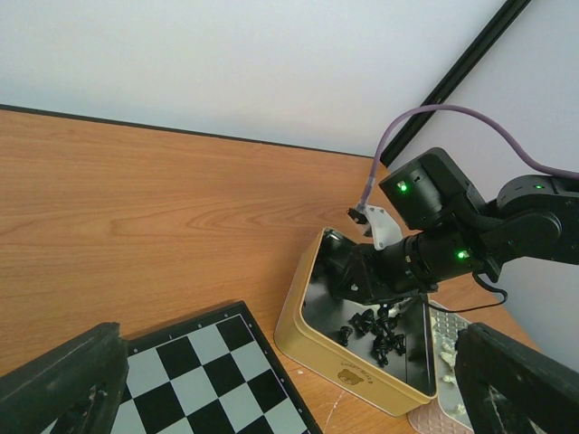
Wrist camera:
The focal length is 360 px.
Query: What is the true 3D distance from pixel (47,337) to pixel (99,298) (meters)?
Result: 0.052 m.
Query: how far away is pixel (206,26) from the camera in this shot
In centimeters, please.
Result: 50.8 cm.
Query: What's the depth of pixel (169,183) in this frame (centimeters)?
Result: 48.8 cm.
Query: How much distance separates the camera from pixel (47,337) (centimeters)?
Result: 29.0 cm.
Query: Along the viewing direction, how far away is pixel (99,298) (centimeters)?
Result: 33.3 cm.
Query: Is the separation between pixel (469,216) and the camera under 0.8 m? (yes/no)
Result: Yes.
